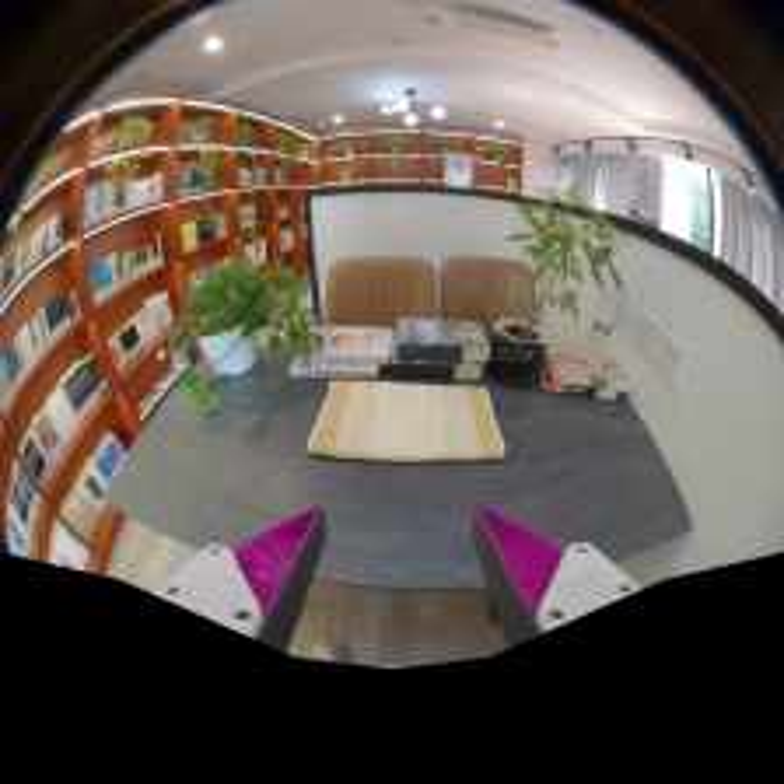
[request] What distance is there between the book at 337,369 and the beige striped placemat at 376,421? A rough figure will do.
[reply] 7 inches
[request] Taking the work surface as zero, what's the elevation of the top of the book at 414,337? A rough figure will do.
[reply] 3 inches
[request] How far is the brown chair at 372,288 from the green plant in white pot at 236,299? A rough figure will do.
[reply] 25 inches
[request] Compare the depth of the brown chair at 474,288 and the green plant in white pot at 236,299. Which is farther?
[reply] the brown chair
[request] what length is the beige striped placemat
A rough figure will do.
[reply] 13 inches
